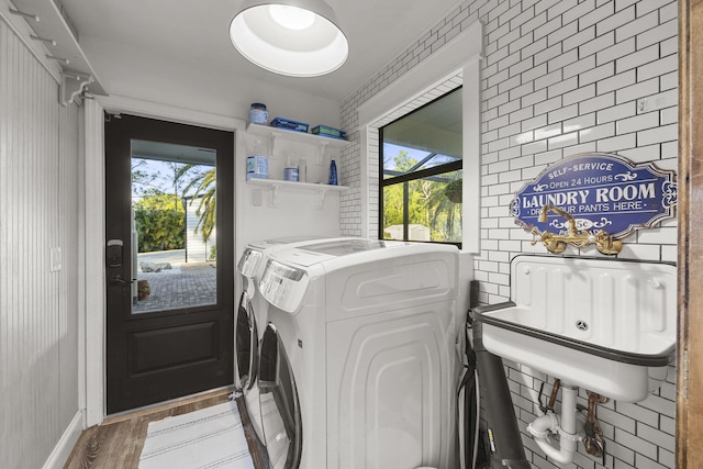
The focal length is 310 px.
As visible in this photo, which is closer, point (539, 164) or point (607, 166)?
point (607, 166)

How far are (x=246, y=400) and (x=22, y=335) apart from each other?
1292mm

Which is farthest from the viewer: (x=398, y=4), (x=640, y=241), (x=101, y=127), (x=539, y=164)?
(x=101, y=127)

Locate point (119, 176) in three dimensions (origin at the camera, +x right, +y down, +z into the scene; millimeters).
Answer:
(-1748, -438, 2320)

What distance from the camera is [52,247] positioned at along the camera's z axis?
1737 millimetres

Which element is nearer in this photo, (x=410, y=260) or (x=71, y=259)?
(x=410, y=260)

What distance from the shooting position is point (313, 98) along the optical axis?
10.0 feet

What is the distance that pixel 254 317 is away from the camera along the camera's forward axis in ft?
6.16

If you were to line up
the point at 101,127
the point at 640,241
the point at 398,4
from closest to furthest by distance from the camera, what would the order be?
the point at 640,241, the point at 398,4, the point at 101,127

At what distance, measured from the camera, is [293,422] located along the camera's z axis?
4.24 ft

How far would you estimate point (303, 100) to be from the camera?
3006 mm

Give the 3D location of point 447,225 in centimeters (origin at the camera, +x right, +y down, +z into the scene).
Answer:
(69, -6, 222)

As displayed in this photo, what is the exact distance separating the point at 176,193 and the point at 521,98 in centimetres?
253

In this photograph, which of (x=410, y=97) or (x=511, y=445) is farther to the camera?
(x=410, y=97)

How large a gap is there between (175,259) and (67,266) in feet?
2.20

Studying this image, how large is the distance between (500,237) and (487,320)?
58cm

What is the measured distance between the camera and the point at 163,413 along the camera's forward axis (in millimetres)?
2330

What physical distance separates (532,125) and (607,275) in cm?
74

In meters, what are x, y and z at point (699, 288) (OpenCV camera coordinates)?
(0.44, 0.07, 0.39)

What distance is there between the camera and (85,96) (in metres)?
2.10

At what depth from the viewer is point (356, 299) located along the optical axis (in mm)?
1290

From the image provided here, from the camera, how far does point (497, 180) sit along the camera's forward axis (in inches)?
64.8

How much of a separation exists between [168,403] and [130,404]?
257mm
